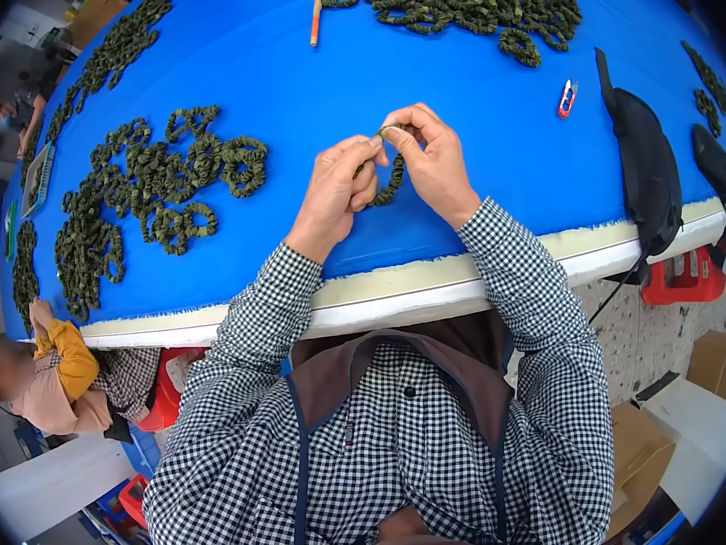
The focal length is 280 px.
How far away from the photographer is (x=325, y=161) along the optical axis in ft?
0.852

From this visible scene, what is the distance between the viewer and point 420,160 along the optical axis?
9.31 inches

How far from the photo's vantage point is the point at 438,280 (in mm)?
329

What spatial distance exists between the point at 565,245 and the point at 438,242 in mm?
179

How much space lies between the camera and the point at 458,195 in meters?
0.243

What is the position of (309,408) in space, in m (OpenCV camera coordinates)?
(-0.044, 0.116, 0.215)

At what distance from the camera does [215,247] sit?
0.386m

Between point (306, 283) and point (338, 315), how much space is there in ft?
0.237

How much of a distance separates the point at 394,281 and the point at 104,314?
0.654m

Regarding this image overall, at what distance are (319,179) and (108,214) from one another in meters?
0.536

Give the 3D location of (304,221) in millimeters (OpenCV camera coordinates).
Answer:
(-56, -48, 258)

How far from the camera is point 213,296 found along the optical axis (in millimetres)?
392

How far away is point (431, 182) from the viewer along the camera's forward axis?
239 millimetres

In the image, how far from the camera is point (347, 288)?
1.129ft

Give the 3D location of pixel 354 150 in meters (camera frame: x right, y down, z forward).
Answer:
(-0.007, -0.110, 0.237)

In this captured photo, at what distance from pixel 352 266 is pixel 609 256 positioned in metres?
0.367

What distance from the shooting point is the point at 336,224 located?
267 mm

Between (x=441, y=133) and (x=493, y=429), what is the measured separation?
276 millimetres
